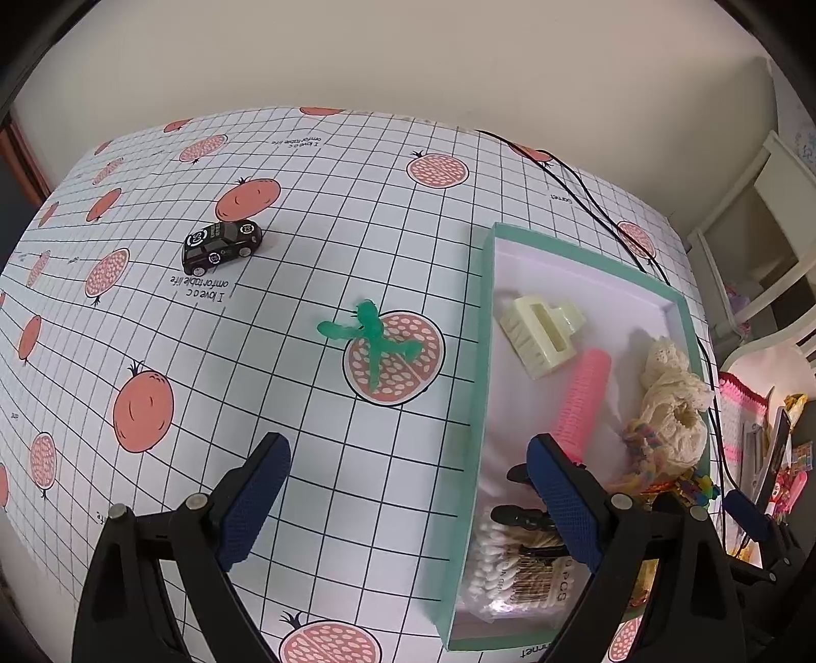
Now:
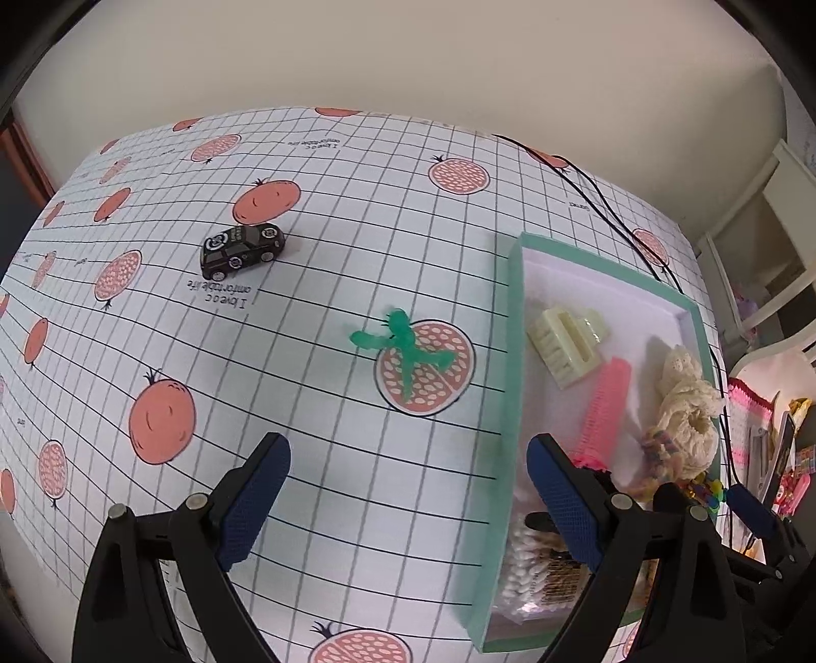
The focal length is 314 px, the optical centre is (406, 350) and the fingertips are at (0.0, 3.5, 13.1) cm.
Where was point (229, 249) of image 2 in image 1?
[208, 245]
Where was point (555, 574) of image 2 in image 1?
[526, 571]
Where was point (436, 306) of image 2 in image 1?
[406, 297]
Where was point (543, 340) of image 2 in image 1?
[515, 330]
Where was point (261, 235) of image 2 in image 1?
[239, 231]
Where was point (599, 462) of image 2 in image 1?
[574, 455]
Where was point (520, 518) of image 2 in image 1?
[487, 511]
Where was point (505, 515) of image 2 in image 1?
[470, 508]
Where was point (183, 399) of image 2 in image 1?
[163, 389]
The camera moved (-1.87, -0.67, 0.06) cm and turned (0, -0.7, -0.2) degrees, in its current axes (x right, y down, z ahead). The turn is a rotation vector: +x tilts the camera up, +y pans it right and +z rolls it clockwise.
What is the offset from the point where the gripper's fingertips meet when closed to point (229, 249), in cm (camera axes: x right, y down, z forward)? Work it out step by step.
Match in image 1: (208, 245)
Lens distortion: too large to triangulate
Estimated depth ≈ 20.3 cm
Right of the camera ≈ -13.5 cm
Down from the camera ≈ -7.7 cm
Offset = (right, down, depth) − fingertips = (-13.5, -7.7, 20.3) − (0.0, 3.5, 13.1) = (-13.5, -11.2, 7.2) cm
Between the fingers? no
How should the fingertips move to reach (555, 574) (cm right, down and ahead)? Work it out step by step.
Match in image 1: (526, 571)
Lens distortion: too large to triangulate
Estimated depth ≈ 12.8 cm
Right of the camera ≈ 8.4 cm
Down from the camera ≈ 12.6 cm
Offset = (right, down, depth) − fingertips = (8.4, 12.6, 12.8) − (0.0, 3.5, 13.1) = (8.4, 9.1, -0.3) cm
Between the fingers? no
